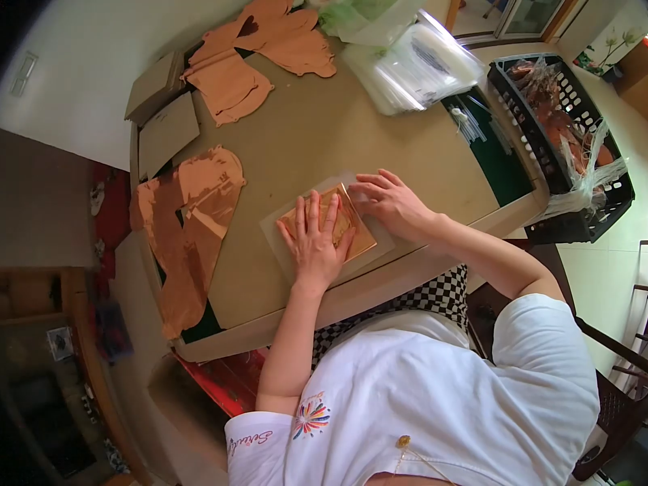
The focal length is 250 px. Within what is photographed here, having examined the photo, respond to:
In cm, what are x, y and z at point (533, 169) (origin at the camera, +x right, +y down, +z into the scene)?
(42.0, -15.0, 35.4)

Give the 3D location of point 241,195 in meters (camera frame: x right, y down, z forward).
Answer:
(-0.162, -0.092, 0.463)

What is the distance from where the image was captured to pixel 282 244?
43.8 cm

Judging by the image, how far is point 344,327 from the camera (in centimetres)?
59.9

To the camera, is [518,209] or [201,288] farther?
[201,288]

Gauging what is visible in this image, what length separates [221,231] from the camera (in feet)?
1.52

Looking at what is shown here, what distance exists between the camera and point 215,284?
0.46 m

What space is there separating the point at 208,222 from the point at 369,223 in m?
0.32

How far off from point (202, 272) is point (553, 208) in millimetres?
765

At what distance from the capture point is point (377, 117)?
0.41m

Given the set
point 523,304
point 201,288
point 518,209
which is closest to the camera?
point 523,304

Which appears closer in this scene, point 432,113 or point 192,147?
point 432,113

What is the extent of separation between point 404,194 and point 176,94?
636mm

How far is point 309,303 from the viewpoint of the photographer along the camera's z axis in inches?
14.78

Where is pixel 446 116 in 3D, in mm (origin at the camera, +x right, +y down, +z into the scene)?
(231, -246, 395)

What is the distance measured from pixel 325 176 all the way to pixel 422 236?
0.650 feet

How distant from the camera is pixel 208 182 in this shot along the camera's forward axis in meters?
0.48

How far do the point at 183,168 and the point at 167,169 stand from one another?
65 millimetres

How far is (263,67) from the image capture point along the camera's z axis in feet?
1.54

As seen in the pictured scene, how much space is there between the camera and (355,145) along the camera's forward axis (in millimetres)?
423

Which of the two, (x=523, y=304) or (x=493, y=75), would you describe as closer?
(x=523, y=304)

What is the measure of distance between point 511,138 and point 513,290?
0.32 meters

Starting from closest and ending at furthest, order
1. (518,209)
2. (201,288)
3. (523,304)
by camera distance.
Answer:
(523,304) → (518,209) → (201,288)
